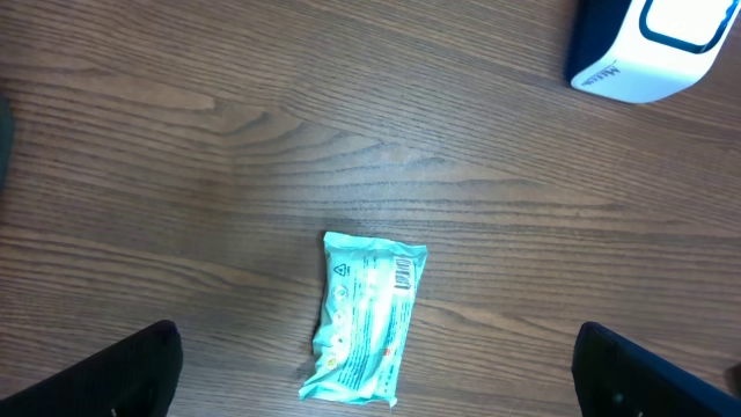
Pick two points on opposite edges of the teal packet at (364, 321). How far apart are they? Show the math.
Physical size ~ 6.8 cm
Edge pixels: (321, 315), (408, 329)
Size in the image = sqrt((408 - 321)**2 + (329 - 315)**2) = 88 px
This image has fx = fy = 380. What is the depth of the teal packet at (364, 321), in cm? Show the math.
Depth = focal length * physical size / size in the image = 380 * 6.8 / 88 = 29.4 cm
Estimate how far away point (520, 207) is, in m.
0.333
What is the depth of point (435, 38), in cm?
31.3
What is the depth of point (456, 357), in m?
0.327
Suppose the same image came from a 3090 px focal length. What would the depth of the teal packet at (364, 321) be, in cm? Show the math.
Depth = focal length * physical size / size in the image = 3090 * 6.8 / 88 = 238.8 cm
